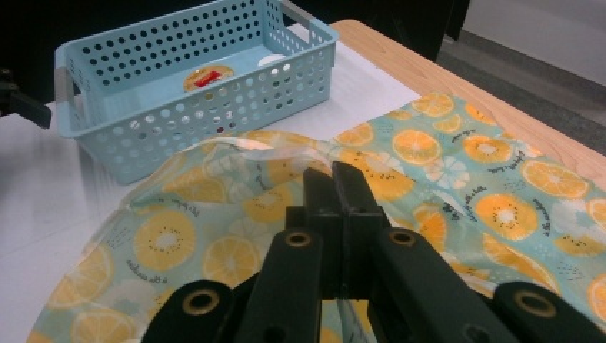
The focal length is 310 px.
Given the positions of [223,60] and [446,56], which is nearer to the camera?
[223,60]

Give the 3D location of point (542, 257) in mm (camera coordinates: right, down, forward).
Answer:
(191, 69, 245)

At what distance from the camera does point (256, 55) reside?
19.44 inches

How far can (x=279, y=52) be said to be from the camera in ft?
1.59

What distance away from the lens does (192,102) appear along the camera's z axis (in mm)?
308

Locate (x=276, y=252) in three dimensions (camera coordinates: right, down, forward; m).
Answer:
(-0.006, 0.018, 0.068)

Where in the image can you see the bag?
[286,177]

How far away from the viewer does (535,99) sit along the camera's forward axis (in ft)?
4.42

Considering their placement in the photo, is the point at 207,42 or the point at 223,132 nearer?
the point at 223,132

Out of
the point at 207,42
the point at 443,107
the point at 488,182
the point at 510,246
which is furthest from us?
the point at 207,42

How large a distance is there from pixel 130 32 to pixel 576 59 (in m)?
1.66

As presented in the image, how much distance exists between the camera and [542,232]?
25.8cm

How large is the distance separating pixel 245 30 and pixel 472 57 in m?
1.51

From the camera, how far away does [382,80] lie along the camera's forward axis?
0.43 metres

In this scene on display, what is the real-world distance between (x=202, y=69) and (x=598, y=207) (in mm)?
456

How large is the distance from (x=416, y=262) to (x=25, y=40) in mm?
845

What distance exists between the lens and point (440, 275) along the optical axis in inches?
2.36

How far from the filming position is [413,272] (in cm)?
6.1
